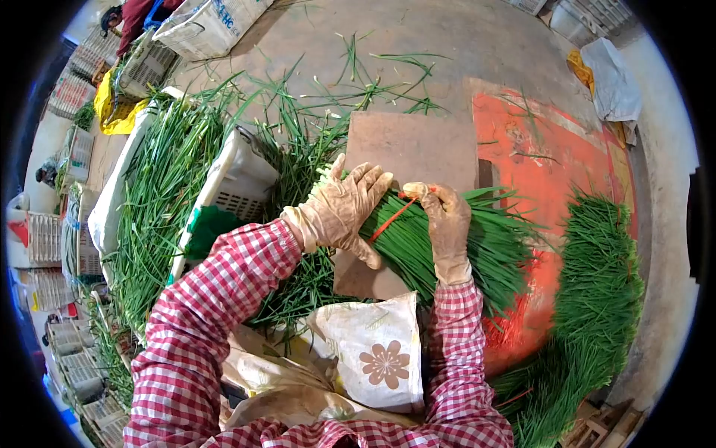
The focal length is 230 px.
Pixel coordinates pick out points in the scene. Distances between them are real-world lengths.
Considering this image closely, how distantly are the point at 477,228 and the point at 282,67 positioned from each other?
0.942m

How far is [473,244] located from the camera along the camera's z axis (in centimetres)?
34.7

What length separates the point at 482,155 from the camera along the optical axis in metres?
0.664

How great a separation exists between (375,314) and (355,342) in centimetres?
4.9

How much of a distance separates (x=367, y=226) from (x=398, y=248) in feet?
0.190

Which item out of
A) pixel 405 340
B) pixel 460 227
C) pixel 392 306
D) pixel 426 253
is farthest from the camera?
pixel 426 253

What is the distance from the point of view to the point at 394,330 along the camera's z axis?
0.871 feet

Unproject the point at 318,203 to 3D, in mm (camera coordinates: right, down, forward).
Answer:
(-50, -30, 307)

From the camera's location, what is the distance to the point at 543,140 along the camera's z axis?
2.087 feet

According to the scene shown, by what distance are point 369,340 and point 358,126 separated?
1.254 ft

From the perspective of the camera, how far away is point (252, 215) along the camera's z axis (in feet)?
2.001

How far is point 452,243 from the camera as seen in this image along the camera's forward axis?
27.5 cm

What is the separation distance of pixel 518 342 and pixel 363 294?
662 mm

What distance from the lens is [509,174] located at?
0.647m

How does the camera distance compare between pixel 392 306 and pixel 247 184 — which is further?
pixel 247 184

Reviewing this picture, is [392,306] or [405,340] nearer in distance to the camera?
[405,340]

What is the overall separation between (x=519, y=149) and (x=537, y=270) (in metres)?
0.442

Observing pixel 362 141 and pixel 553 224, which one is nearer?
pixel 362 141

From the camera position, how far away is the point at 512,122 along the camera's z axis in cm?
65.4

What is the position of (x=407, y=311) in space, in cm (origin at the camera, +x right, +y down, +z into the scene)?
(6.9, 11.3, 28.3)

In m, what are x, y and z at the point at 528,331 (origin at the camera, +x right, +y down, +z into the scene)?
(0.639, 0.392, 0.597)

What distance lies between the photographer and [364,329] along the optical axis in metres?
0.275

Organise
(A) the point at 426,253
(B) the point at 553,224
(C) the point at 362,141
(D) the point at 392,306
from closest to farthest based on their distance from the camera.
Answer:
(D) the point at 392,306 → (A) the point at 426,253 → (C) the point at 362,141 → (B) the point at 553,224
